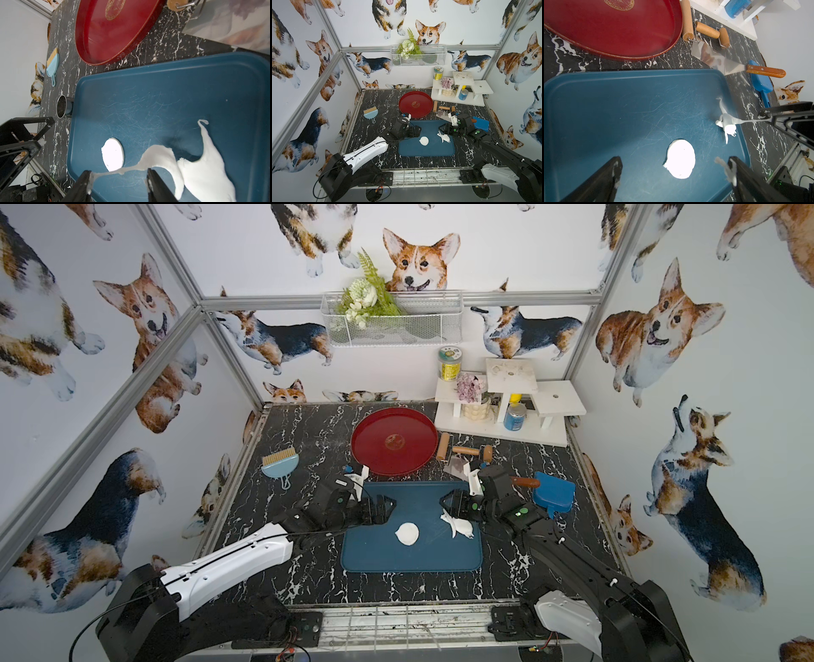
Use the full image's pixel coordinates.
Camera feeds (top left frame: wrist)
Q1. How far are the gripper fingertips from the ragged dough seen at (209, 176)? I need it in meters. A rough figure will do. Format: JSON
A1. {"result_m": 0.12}

Q2. Is the metal cup seen at (62, 108) left or right of the robot hand? Format: JSON
A2. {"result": "left"}

Q3. The metal cup seen at (62, 108) — how far ahead of the fingertips along the approach axis? I need it in meters. A rough figure will do. Format: JSON
A3. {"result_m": 0.29}

